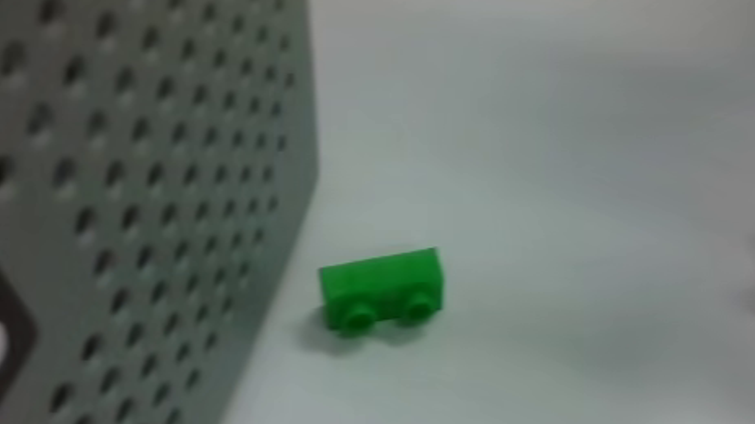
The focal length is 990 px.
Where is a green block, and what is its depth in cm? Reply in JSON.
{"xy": [382, 291], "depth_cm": 25.2}
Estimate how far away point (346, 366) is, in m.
0.256
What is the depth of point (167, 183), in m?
0.176
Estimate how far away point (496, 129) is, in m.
0.302
